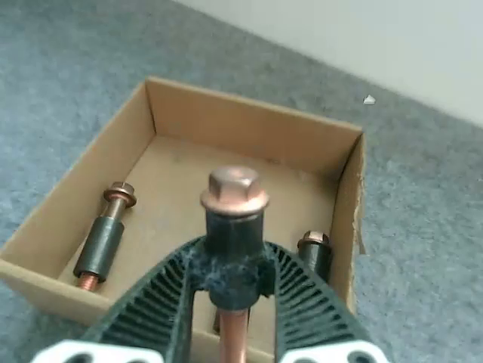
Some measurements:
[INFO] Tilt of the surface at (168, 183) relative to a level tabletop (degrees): 2
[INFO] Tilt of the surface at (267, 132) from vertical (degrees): 0
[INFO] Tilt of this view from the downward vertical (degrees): 40
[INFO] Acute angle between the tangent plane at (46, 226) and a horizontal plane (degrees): 89
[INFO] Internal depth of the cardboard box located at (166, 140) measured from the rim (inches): 2.1
